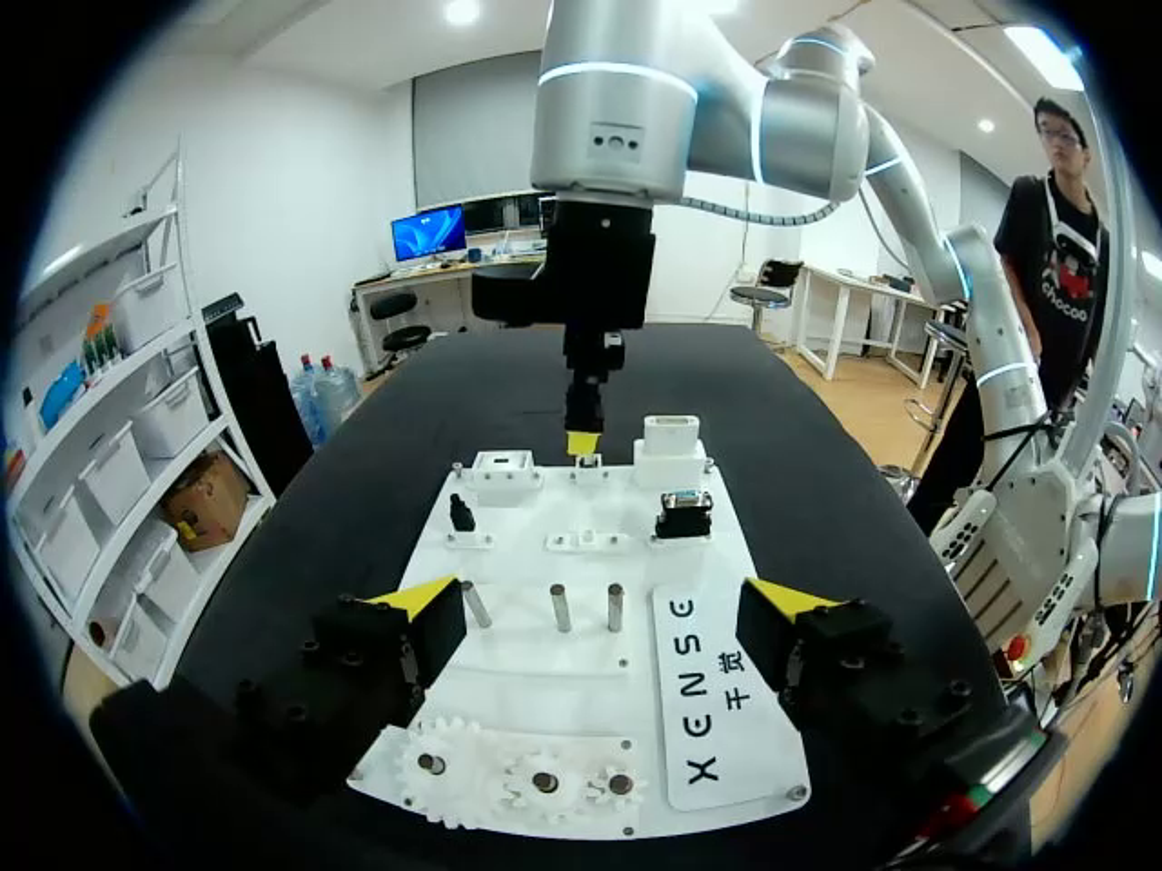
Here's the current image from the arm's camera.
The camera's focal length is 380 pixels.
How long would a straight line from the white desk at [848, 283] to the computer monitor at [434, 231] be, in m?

approx. 2.957 m

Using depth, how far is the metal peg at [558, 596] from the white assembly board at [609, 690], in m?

approx. 0.062 m

